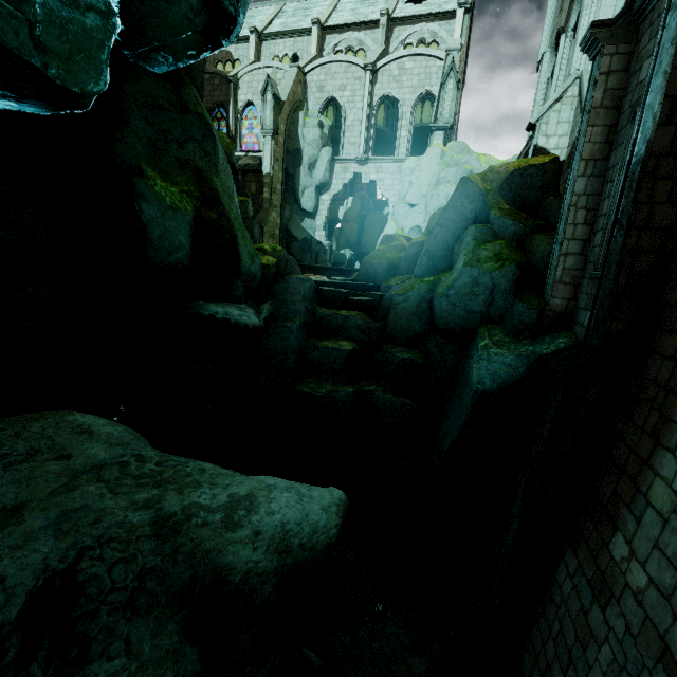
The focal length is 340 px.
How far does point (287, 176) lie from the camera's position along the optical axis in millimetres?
27328

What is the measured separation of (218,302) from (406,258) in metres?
7.27

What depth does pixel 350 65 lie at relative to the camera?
25922 mm

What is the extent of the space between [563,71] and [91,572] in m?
20.1

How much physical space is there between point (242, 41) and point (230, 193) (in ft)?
106

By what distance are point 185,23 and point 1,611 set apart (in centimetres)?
945

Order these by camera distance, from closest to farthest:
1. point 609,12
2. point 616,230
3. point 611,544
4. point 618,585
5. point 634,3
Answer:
point 618,585 < point 611,544 < point 616,230 < point 634,3 < point 609,12

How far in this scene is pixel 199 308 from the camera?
8.18m

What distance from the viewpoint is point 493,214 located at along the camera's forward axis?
9.84 m

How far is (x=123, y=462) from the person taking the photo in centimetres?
488

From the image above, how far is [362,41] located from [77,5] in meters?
30.9

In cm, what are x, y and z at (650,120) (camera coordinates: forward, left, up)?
(472, -435, 305)

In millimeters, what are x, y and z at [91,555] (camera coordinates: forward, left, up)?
(3461, 2525, -2223)

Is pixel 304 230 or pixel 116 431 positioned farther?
pixel 304 230

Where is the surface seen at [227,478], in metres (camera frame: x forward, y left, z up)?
(5.10, 1.67, -2.11)

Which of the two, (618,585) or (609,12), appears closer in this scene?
(618,585)

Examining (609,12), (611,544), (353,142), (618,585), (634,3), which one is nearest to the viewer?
(618,585)

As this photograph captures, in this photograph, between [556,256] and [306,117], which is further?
[306,117]

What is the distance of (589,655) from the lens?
4414 mm

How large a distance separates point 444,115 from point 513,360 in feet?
62.9

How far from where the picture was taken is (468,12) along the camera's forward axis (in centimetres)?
2530

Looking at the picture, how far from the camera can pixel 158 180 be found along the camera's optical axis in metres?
7.45

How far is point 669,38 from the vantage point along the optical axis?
455 centimetres
